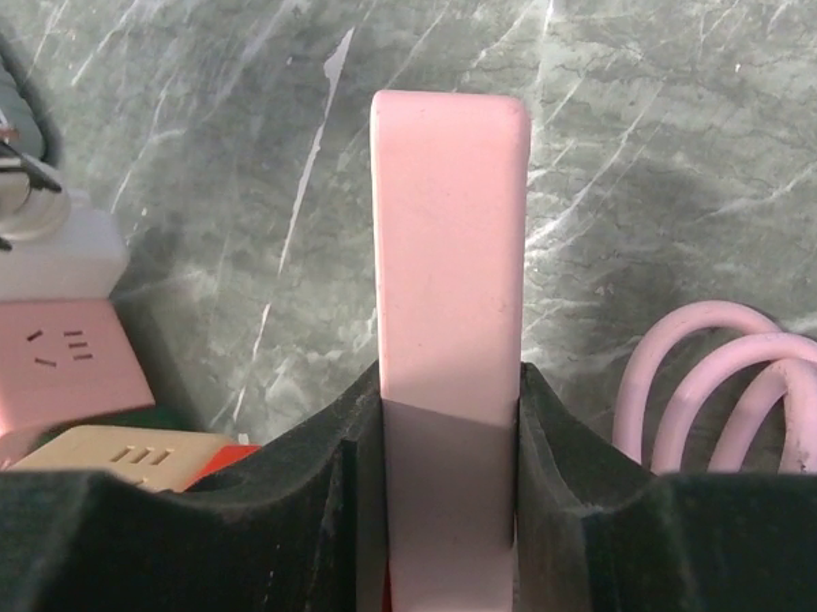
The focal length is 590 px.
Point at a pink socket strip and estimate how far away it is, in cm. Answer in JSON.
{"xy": [450, 138], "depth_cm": 9.2}
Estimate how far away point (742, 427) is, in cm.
15.9
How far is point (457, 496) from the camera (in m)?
0.120
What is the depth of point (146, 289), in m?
0.292
